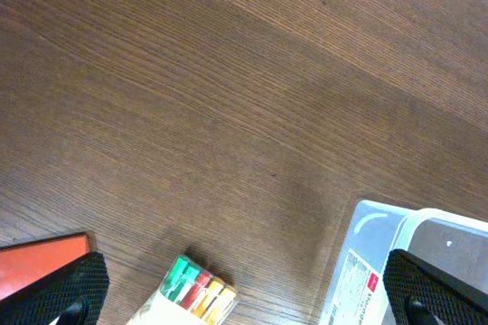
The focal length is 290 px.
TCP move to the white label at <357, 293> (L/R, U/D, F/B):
8.8 centimeters right, then 12.6 centimeters down, then 9.4 centimeters forward
